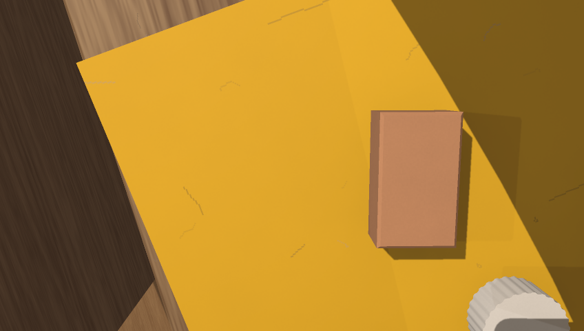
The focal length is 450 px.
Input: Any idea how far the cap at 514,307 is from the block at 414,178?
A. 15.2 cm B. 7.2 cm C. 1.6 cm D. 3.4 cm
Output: B
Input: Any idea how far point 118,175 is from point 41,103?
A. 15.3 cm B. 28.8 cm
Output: B
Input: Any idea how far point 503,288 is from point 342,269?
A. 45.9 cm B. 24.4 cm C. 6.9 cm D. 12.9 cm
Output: C
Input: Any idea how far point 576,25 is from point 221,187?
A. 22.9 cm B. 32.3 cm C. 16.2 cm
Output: C
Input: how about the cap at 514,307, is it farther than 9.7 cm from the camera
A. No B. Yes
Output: B
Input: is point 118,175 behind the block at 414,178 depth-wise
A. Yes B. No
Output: A
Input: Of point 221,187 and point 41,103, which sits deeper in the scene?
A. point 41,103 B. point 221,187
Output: A
